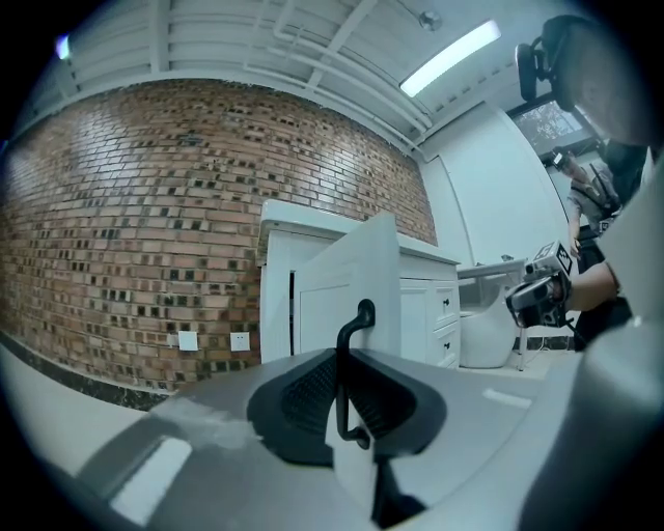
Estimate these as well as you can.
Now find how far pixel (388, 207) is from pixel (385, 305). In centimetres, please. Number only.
138.6

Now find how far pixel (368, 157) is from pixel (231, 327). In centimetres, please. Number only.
171.4

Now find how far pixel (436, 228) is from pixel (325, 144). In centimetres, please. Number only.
152.9

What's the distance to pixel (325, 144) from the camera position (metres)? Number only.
1.079

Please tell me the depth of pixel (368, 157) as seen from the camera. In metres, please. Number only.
1.319

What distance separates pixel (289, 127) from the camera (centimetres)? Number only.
94.9

